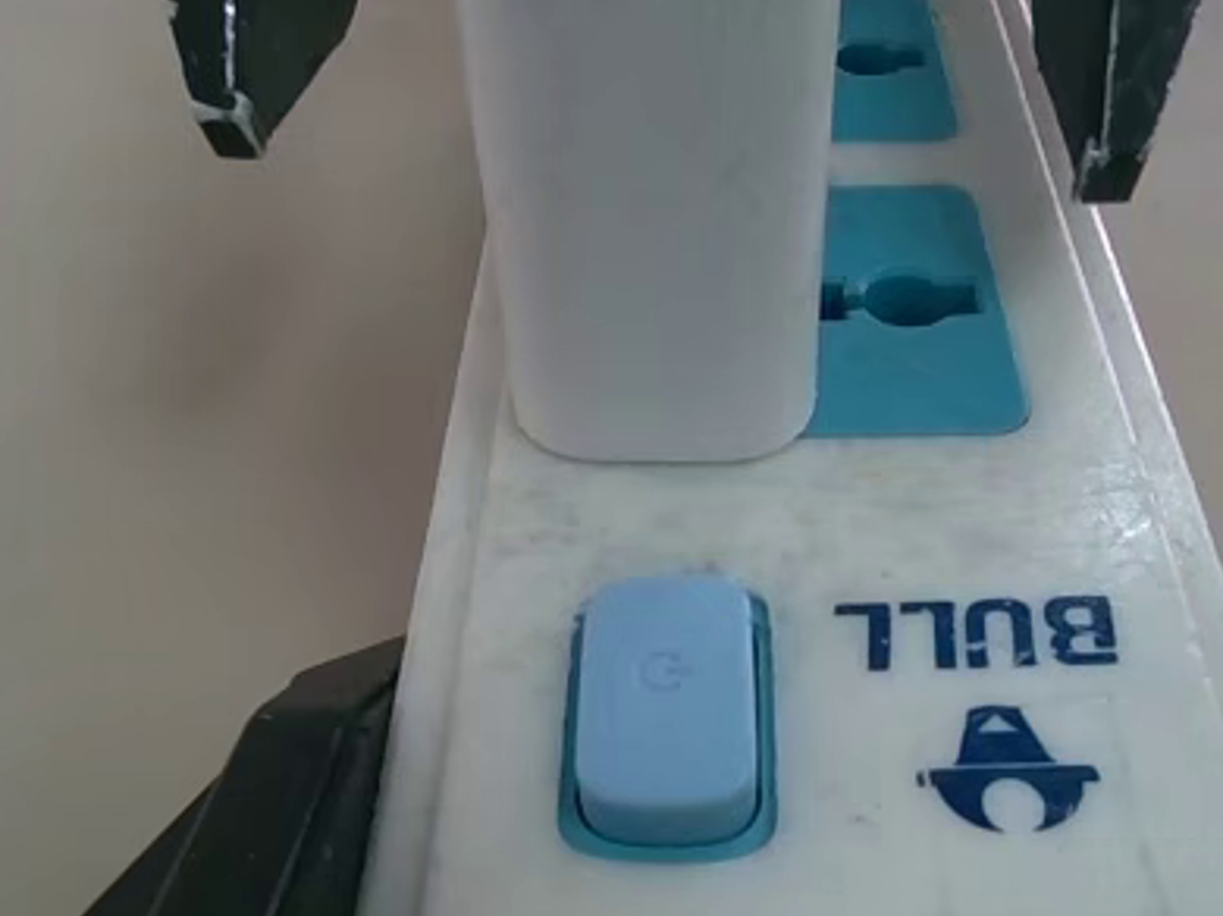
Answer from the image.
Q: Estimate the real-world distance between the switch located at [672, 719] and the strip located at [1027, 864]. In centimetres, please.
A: around 2.2 cm
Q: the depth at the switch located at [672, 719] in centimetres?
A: around 7.4 cm
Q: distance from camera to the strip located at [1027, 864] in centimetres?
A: around 7.1 cm
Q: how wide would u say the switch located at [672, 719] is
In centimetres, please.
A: around 1.1 cm
